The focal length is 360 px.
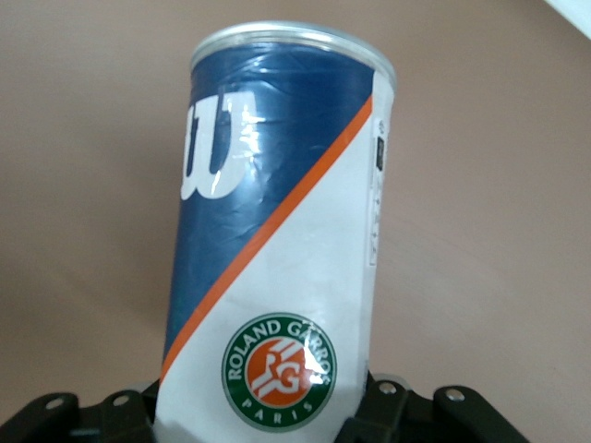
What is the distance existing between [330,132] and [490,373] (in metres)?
0.348

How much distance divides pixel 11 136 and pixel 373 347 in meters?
0.394

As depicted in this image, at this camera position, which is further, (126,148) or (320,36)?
(126,148)

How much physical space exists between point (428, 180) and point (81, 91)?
331 millimetres

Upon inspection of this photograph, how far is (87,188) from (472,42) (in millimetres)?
381

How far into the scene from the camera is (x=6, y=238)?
0.335 m

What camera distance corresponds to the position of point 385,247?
0.337 m

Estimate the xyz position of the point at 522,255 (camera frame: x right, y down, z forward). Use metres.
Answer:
(0.214, 0.031, 0.338)

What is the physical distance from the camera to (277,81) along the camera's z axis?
100 mm

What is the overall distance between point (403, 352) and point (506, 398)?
11.4 cm

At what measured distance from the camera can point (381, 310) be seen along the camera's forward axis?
1.119 ft

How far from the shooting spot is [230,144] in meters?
0.102

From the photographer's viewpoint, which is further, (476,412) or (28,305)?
(28,305)

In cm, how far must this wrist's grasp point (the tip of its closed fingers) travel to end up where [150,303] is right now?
22.0

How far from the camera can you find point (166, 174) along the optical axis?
13.07 inches

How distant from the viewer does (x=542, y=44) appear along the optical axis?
12.72 inches

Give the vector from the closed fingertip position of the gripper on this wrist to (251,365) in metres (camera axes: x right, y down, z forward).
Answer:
(-0.002, -0.021, -0.068)

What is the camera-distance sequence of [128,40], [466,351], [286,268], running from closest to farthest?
[286,268], [128,40], [466,351]

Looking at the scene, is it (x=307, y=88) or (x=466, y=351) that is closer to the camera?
(x=307, y=88)

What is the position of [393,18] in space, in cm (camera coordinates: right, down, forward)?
(8.7, -18.6, 32.2)

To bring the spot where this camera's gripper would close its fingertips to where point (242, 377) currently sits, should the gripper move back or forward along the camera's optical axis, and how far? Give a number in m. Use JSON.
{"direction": "back", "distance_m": 0.068}

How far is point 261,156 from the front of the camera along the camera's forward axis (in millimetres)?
100

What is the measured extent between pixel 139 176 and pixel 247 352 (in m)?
0.282

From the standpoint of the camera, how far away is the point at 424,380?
34.6 centimetres

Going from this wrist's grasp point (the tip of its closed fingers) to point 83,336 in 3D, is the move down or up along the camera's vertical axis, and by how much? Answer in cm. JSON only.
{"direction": "down", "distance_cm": 5.0}

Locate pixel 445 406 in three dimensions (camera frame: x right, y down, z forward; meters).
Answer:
(0.042, 0.052, 0.100)

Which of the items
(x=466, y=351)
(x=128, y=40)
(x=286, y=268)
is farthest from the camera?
(x=466, y=351)
